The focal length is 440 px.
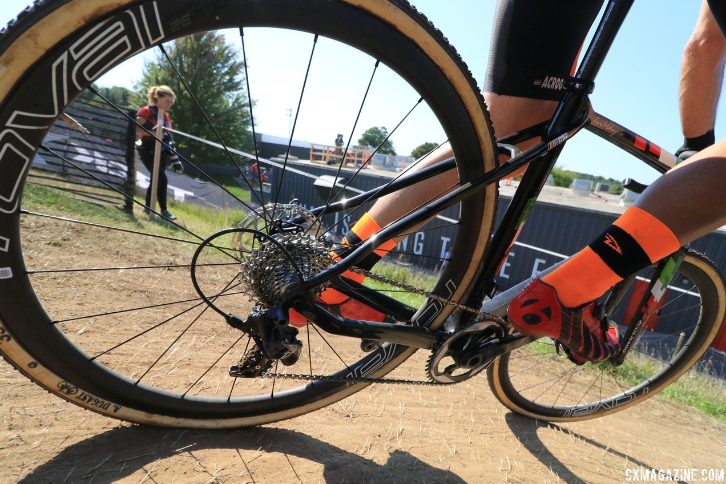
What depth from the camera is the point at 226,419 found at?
176 centimetres

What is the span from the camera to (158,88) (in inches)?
245

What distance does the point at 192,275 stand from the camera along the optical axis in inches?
57.8

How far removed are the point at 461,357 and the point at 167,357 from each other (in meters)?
1.44

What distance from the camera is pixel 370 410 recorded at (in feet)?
7.13

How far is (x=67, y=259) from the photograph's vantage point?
10.4 ft

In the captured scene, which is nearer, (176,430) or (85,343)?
(176,430)

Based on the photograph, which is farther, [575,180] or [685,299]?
[575,180]

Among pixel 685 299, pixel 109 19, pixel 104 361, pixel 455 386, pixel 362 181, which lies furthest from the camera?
pixel 362 181

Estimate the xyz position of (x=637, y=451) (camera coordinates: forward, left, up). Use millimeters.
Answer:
(2463, -1531, -1167)

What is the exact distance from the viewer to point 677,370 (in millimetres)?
2541

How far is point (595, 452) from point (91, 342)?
2.65m

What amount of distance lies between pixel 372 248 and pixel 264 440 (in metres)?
0.93

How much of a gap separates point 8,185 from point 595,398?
11.4ft

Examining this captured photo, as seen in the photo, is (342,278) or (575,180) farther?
(575,180)

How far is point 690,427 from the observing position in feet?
9.97

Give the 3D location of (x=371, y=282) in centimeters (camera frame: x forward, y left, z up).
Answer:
(498, -10, -45)

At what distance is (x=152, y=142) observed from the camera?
6605 millimetres

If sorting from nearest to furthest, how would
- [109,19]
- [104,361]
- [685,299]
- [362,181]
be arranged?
1. [109,19]
2. [104,361]
3. [685,299]
4. [362,181]

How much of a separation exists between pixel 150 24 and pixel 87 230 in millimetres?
3441

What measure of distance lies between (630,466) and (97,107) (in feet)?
26.8

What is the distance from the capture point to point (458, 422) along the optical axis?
2278mm

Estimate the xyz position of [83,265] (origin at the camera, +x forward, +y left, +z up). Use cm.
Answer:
(315, 200, -17)
